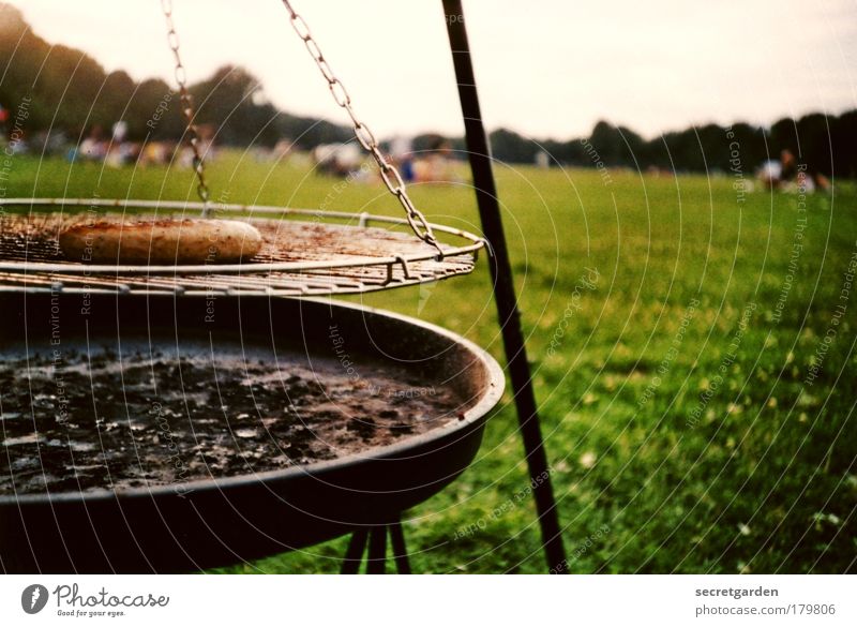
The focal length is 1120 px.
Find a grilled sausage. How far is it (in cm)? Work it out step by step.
Position in the image: (160, 242)
Edge pixels: (59, 242), (260, 240)
Apparent size = sqrt((260 - 59)^2 + (242 - 240)^2) = 201 px
True size: about 15.0 cm
Depth = focal length * true size / apparent size = 1120 * 15.0 / 201 = 83.6 cm
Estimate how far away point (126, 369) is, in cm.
103.1
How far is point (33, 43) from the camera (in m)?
1.075
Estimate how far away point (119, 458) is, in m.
0.851
